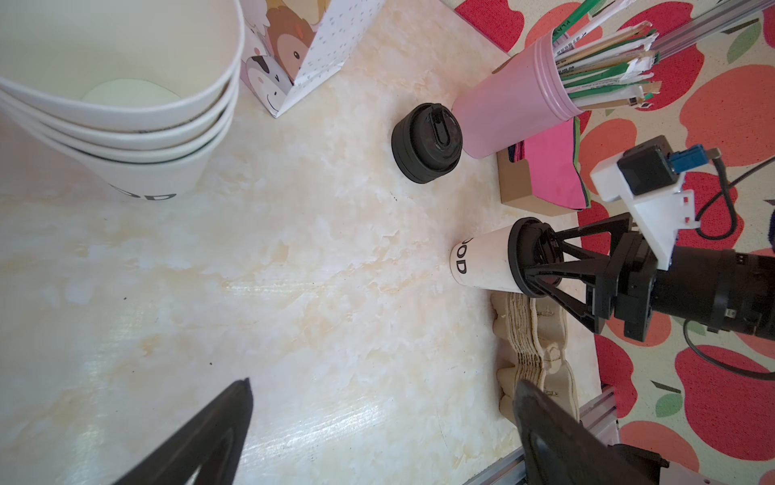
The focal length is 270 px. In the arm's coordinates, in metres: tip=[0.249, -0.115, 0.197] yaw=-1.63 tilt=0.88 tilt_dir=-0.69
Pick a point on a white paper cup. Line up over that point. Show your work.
White paper cup: at (114, 64)
Where the gripper would land: (263, 334)
Offset right in the picture ~ -0.107 m
Offset up in the picture ~ 0.155 m
Picture right, in the arm's axes = (cos(yaw), sin(yaw)) = (cos(-1.63), sin(-1.63)) = (-0.059, -0.998)
Picture up, in the arm's axes = (-sin(yaw), cos(yaw)) = (0.998, -0.059)
Move = offset right * picture right + offset up * picture up = -0.107 * (-0.059, -0.998) + 0.155 * (0.998, -0.059) = (0.161, 0.098) m
New position = tip + move = (0.249, -0.115) + (0.161, 0.098) = (0.410, -0.017) m
Distance to move = sqrt(0.161**2 + 0.098**2) = 0.188 m
Lined up before moving (within 0.02 m)? 0.188 >= 0.02, so no
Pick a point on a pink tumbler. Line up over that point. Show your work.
Pink tumbler: at (518, 103)
Where the gripper would land: (263, 334)
Offset right in the picture ~ 0.278 m
Offset up in the picture ~ 0.267 m
Picture right, in the arm's axes = (cos(yaw), sin(yaw)) = (cos(-1.63), sin(-1.63)) = (-0.059, -0.998)
Picture up, in the arm's axes = (-sin(yaw), cos(yaw)) = (0.998, -0.059)
Move = offset right * picture right + offset up * picture up = 0.278 * (-0.059, -0.998) + 0.267 * (0.998, -0.059) = (0.250, -0.293) m
New position = tip + move = (0.249, -0.115) + (0.250, -0.293) = (0.499, -0.408) m
Distance to move = sqrt(0.250**2 + (-0.293)**2) = 0.385 m
Lined up before moving (within 0.02 m)? 0.385 >= 0.02, so no
